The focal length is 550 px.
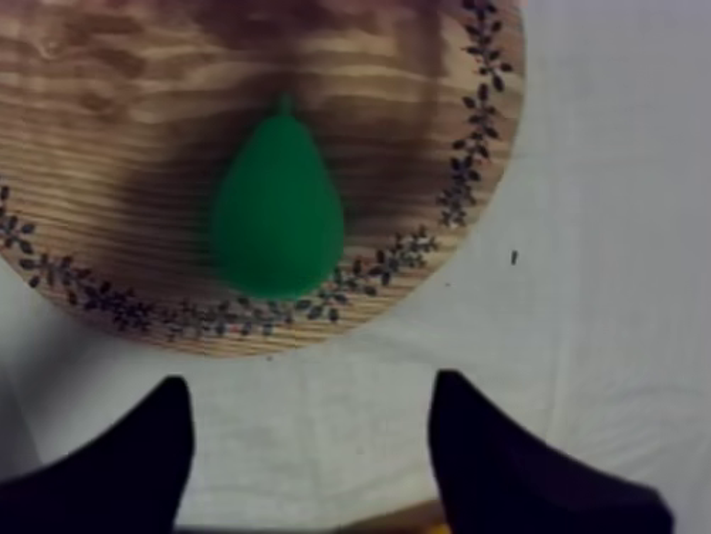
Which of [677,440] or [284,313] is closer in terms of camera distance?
[284,313]

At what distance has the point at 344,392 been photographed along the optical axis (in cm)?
31.0

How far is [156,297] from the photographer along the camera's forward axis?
0.860 feet

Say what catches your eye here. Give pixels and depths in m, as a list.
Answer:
- board (97,127): 0.238 m
- pear (278,210): 0.218 m

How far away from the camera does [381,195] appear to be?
0.897 ft

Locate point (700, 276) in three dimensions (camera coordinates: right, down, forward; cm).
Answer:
(25.0, 0.6, 34.3)

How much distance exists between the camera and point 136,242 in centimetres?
25.6

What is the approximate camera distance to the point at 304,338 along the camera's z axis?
281mm

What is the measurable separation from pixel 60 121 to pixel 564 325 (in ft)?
1.013

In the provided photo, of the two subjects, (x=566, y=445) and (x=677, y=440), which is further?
(x=677, y=440)

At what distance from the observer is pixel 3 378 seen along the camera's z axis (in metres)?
0.264

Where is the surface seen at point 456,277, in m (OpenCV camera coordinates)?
(0.056, 0.006, 0.302)

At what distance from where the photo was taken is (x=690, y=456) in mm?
408

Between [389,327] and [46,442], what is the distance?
0.217m

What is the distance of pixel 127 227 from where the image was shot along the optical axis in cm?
25.4

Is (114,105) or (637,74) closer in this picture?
(114,105)

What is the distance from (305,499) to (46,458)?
167 millimetres

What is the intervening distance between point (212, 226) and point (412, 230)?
101 mm
